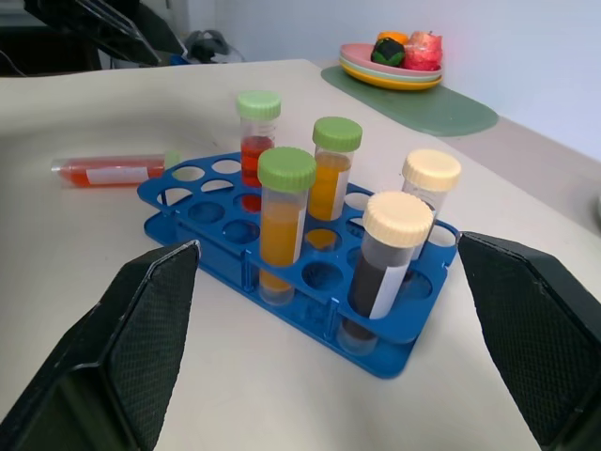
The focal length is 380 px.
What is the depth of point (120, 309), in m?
0.064
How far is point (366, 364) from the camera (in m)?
0.246
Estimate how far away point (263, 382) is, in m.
0.233
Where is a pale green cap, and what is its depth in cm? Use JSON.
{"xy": [286, 168], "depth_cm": 21.2}
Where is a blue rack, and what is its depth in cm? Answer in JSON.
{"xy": [213, 218], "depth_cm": 29.6}
